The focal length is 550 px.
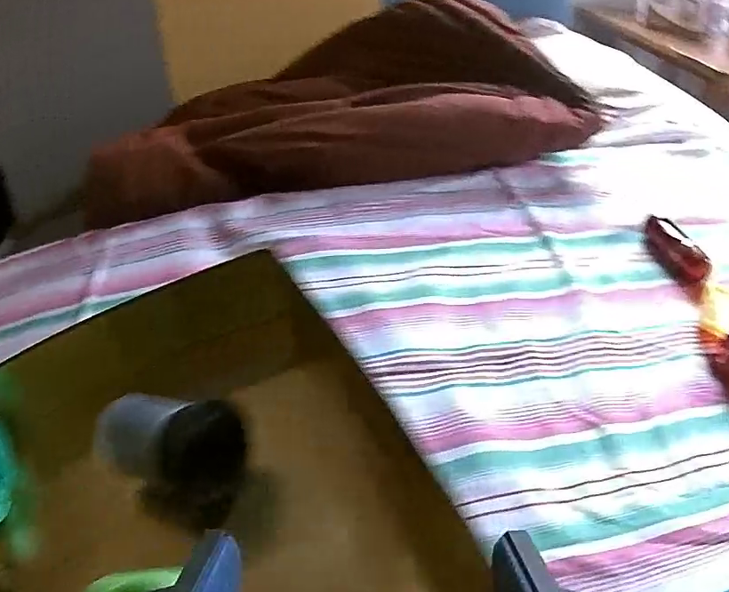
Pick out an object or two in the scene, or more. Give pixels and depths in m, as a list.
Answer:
- dark cup [172, 437]: 0.226 m
- gold cardboard box [377, 486]: 0.247 m

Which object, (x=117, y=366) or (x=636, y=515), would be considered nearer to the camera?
(x=636, y=515)

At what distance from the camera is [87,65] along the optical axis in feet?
2.71

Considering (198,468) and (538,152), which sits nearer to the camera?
(198,468)

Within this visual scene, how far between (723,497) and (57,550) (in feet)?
1.16

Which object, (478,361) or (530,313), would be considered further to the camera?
(530,313)

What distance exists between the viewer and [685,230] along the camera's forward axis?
1.362 ft

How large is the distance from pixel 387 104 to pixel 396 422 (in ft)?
1.10

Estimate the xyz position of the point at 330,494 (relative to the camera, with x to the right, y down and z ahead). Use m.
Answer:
(-0.016, 0.094, 0.246)

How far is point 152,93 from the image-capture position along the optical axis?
87.5 cm

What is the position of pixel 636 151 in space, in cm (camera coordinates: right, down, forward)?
(29.3, -16.9, 53.3)

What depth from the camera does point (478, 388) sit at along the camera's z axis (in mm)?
293

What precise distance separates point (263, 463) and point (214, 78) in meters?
0.81

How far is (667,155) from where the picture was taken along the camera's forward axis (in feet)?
1.74

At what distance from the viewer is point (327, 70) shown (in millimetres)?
644

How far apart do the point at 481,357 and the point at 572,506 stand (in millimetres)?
106

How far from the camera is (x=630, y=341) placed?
320 millimetres

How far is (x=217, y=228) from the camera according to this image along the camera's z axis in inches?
17.52
